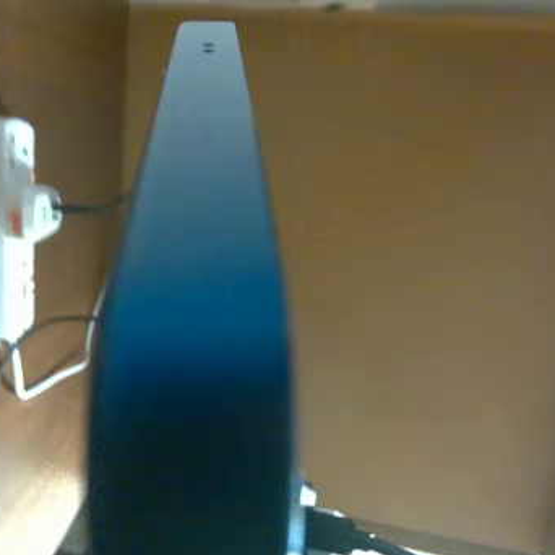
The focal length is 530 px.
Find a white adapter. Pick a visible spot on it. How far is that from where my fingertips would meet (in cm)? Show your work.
Where the fingertips would meet: pixel (205, 479), depth ≈ 9.5 cm
White adapter: pixel (20, 219), depth ≈ 46.2 cm
Forward = object depth − fingertip depth = 46.2 − 9.5 = 36.7 cm
Right of the fingertips ≈ -16.7 cm
Down from the fingertips ≈ -9.8 cm
Distance = √(forward² + right² + down²) = √(36.7² + (-16.7)² + (-9.8)²) = 41.5 cm
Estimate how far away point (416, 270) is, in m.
0.789
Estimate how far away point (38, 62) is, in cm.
54.5
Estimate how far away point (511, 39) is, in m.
0.707
